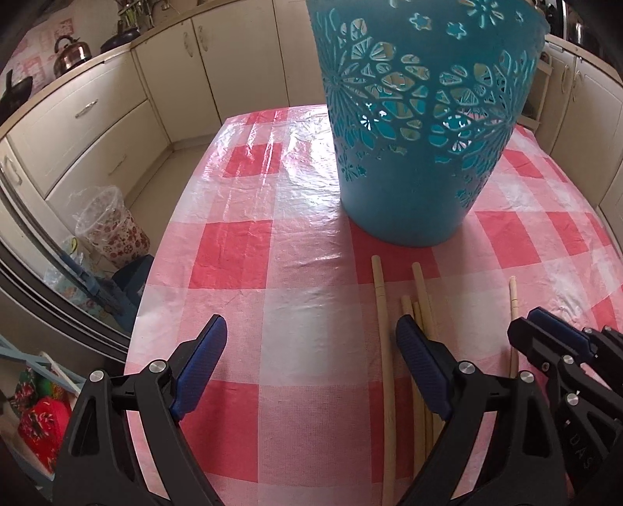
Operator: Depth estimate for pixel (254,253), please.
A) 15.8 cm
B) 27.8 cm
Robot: A)
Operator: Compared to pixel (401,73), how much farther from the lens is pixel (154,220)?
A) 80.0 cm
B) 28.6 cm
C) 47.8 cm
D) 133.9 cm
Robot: A)
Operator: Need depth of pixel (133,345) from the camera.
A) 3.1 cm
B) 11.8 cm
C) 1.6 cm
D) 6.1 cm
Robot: B)
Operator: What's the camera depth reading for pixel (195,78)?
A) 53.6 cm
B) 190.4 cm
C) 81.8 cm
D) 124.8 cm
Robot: C)
